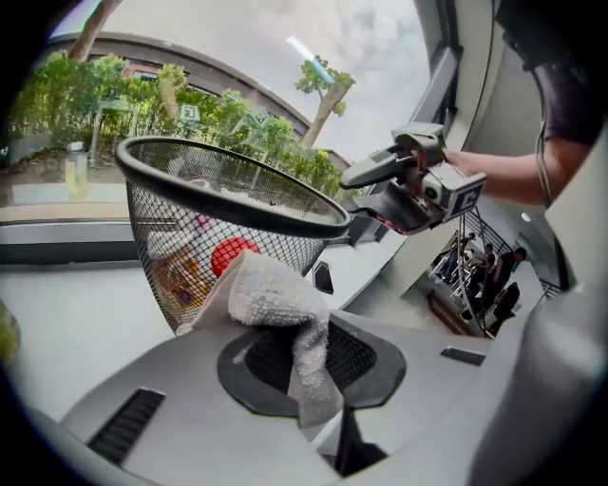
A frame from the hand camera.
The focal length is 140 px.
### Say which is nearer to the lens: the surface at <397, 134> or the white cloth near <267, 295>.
the white cloth near <267, 295>

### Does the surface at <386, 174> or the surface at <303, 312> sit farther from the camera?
the surface at <386, 174>

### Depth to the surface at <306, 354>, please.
about 0.079 m

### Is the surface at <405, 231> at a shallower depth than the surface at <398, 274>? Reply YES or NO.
YES

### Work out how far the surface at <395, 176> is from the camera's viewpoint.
about 0.157 m

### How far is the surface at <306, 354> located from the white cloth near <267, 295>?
about 0.049 m

